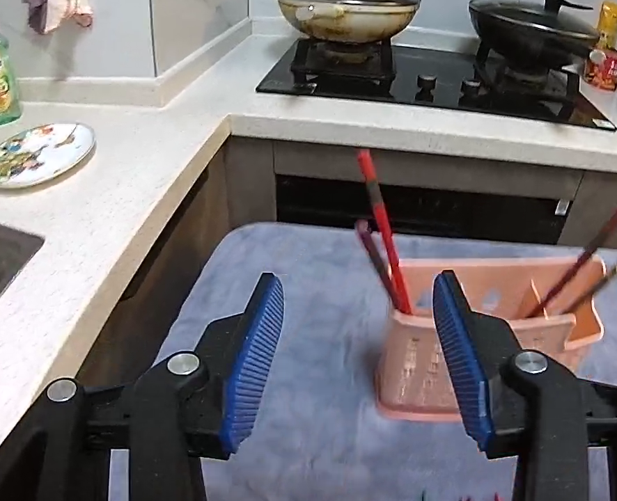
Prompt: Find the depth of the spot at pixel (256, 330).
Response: 10.2 centimeters

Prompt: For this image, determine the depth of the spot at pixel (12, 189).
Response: 51.6 centimeters

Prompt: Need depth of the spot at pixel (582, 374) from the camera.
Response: 37.6 centimeters

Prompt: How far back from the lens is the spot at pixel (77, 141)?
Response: 60.1 centimeters

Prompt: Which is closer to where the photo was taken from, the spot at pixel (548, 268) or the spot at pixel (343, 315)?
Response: the spot at pixel (548, 268)

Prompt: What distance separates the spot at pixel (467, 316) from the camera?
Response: 9.5 centimeters

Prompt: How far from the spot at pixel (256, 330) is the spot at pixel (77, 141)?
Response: 64.0 centimeters

